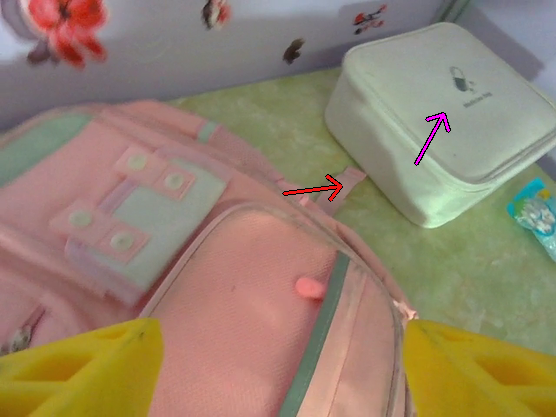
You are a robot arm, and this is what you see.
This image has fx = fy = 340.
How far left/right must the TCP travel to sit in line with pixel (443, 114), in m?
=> 0.181 to the right
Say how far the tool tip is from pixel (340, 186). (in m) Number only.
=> 0.338
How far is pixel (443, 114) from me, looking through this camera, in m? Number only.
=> 0.385
